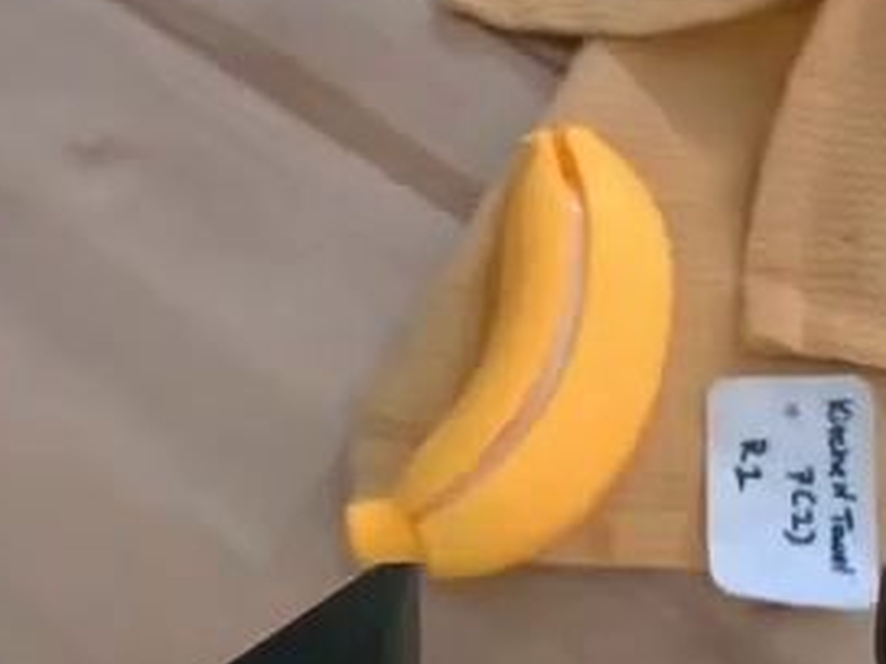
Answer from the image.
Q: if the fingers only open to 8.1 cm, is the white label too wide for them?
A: No
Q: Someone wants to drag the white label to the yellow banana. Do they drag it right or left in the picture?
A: Left
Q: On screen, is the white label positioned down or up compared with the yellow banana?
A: Down
